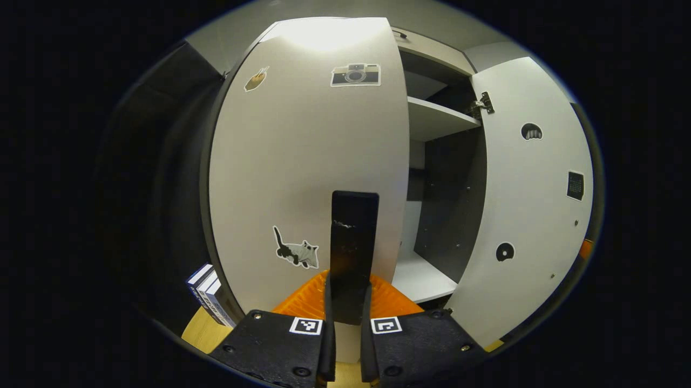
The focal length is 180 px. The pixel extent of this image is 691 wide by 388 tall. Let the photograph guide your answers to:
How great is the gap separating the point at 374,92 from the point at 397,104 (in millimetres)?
23

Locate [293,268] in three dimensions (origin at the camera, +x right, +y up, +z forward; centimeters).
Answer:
(-4.5, -7.4, 13.7)

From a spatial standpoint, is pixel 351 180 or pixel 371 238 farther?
pixel 351 180

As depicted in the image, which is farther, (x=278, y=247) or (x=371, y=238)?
(x=278, y=247)

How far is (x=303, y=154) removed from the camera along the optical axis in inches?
4.95

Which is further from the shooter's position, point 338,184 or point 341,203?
point 338,184

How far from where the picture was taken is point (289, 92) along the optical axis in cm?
12.0

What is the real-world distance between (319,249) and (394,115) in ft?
0.458

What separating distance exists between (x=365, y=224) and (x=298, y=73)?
16.1 centimetres

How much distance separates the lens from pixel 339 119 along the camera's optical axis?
0.405ft

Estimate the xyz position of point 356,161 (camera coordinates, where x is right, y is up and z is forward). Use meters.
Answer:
(0.009, 0.030, 0.127)

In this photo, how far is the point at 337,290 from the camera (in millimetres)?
103

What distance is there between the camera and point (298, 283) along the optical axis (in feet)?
0.460

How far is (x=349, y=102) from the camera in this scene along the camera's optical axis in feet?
0.401

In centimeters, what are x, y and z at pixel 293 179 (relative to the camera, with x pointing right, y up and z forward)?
(-3.8, 1.5, 12.7)

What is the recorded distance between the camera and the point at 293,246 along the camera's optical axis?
0.134 metres

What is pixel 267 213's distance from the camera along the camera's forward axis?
0.428ft

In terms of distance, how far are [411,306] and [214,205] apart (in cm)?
18.3

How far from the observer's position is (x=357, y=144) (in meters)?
0.126

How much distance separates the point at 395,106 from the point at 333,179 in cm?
8.8

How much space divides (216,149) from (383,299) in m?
0.194
